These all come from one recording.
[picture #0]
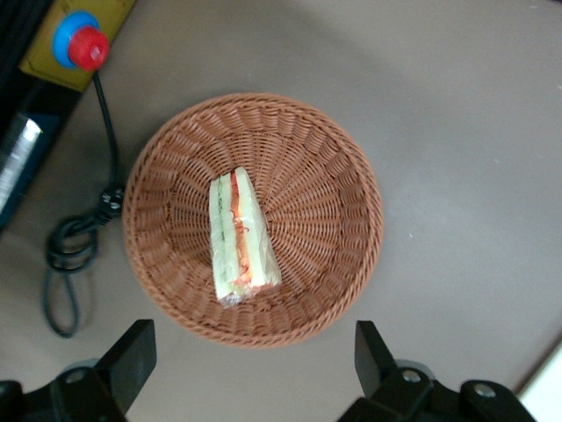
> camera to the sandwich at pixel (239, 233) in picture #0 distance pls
Roughly 34.9 centimeters from the viewpoint.
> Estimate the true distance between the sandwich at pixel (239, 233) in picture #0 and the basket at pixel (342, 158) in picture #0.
That's roughly 14.3 centimeters.
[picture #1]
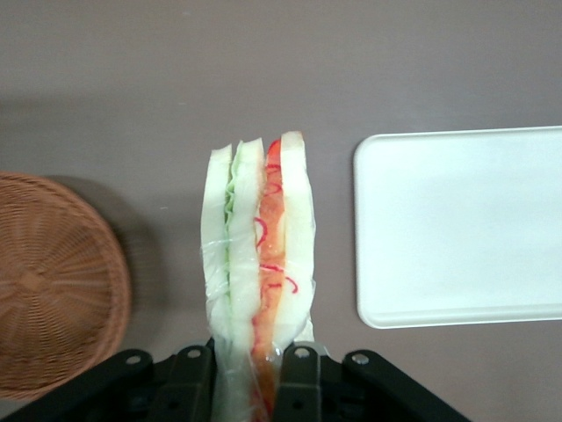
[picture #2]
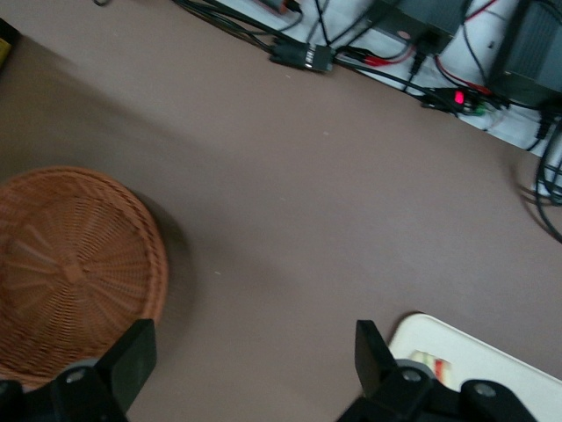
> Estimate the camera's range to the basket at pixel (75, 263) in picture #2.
It's roughly 48.3 centimeters from the lens.
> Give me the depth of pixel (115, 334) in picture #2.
I'd say 47.6 centimeters.
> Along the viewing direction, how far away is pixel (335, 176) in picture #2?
I'd estimate 49.5 centimeters.
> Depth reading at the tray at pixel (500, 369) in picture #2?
47.0 centimeters, roughly.
